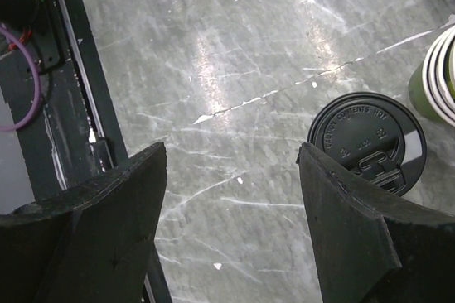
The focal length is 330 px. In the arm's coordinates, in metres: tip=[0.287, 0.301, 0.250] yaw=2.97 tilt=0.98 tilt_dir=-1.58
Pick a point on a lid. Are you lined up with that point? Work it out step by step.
Lid: pixel (365, 131)
Where the gripper would land if lowered vertically: (288, 141)
Error right in the picture ≈ 0.072 m
Error up in the picture ≈ 0.010 m
Picture right, in the arm's axes = (cos(yaw), sin(yaw)) = (cos(2.97), sin(2.97)) = (-0.985, 0.171)
Picture up, in the arm's axes = (-sin(yaw), cos(yaw)) = (-0.171, -0.985)
Move = error right · picture right + error up · picture up = 0.072 · (-0.985, 0.171) + 0.010 · (-0.171, -0.985) = (-0.073, 0.002) m
New position = tip + move = (0.287, 0.301) + (-0.073, 0.002) = (0.214, 0.303) m
Length of the move = √((-0.073)² + 0.002²) = 0.073 m
Lined up (within 0.02 m)? 0.073 ≥ 0.02, so no
